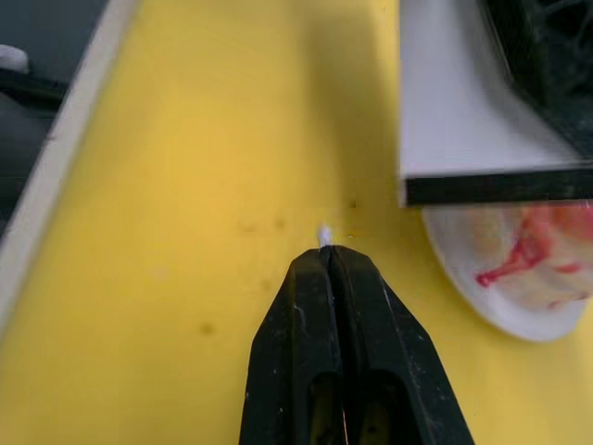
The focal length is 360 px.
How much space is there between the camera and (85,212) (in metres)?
0.123

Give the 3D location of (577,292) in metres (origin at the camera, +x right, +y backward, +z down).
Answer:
(0.123, -0.158, 0.029)

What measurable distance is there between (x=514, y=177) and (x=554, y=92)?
0.073ft

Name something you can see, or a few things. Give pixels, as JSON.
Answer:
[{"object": "match", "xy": [324, 234]}]

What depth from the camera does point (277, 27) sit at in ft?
0.668

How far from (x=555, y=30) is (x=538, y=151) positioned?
0.029 m

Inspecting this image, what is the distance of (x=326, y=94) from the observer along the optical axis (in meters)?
0.198

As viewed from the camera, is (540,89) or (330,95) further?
(330,95)

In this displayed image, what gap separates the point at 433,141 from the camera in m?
0.104

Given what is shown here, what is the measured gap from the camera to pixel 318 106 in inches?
7.57

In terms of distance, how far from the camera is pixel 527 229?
15.5cm

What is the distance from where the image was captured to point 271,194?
0.161 metres

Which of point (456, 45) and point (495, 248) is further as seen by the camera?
point (495, 248)

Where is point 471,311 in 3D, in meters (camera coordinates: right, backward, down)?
(0.089, -0.186, 0.044)

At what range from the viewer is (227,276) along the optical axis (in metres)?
0.139

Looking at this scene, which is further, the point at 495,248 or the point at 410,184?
the point at 495,248

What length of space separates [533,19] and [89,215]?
0.142 metres

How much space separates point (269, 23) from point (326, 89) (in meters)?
0.050
